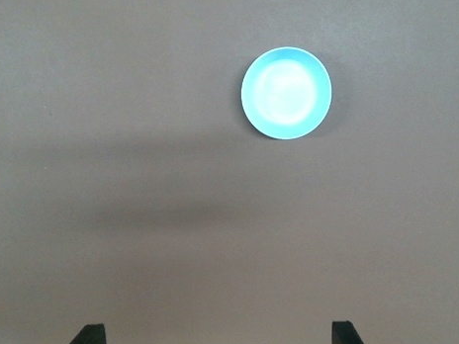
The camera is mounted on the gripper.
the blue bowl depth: 544 millimetres.
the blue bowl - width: 123 millimetres.
